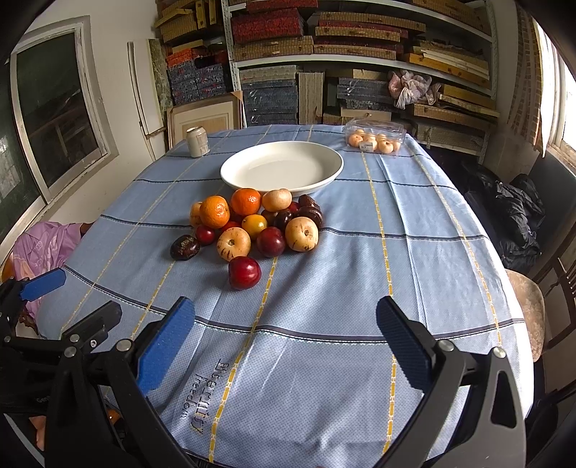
The spot at pixel <363, 228> and the spot at pixel <392, 338>: which of them is farther from the lens?
the spot at pixel <363, 228>
For this image, determine the depth of the spot at pixel <326, 396>. (Unit: mm)
approx. 165 mm
Is the spot at pixel <210, 189> more distant from the camera than 670 mm? Return a boolean.
false
which is nearer, the spot at pixel <407, 340> or the spot at pixel <382, 218>
the spot at pixel <407, 340>
Give me the depth of the spot at pixel <334, 140>. (Unit: mm)
approx. 619 mm
what is distance between the spot at pixel <210, 189> and the spot at pixel <326, 396>
(Unit: mm)
approx. 433 mm
